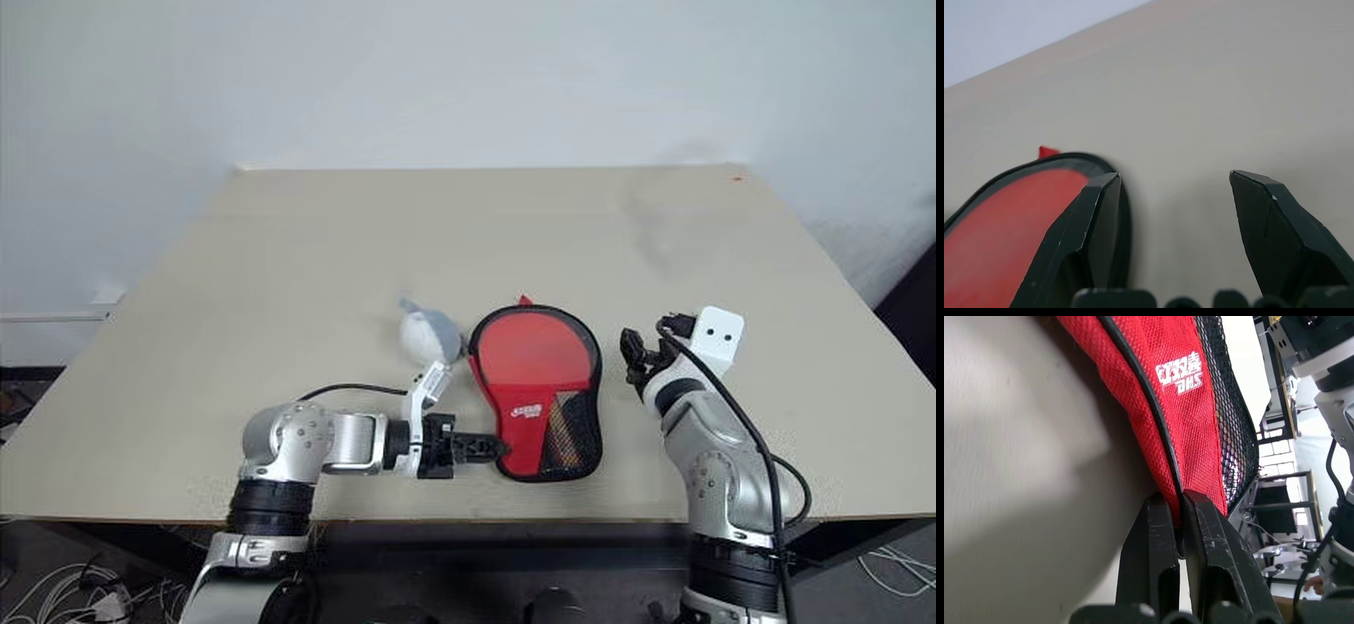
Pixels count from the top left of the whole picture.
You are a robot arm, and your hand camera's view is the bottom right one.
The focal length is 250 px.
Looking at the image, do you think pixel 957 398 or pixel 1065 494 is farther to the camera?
pixel 1065 494

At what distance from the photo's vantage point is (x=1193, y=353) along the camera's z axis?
0.12 meters

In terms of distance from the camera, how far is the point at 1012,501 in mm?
70

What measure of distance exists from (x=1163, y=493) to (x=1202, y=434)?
0.154ft

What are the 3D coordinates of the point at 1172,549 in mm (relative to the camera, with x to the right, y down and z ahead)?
(6, 20, 65)

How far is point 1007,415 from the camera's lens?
7.1 cm

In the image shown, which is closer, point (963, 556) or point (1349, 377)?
point (963, 556)

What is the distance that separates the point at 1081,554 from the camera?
8.4cm

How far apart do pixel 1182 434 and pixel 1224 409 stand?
0.297ft

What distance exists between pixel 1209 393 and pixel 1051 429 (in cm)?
8.3

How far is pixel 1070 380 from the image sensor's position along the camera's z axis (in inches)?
3.48

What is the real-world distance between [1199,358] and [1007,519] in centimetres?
10.9

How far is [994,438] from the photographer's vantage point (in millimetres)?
68

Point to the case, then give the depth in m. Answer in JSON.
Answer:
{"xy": [1168, 387], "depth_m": 0.104}

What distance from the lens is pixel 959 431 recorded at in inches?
2.44

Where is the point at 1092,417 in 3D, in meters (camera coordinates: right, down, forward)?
(-0.021, -0.020, 0.095)

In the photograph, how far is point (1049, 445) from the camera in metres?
0.08

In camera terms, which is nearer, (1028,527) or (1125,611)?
(1125,611)
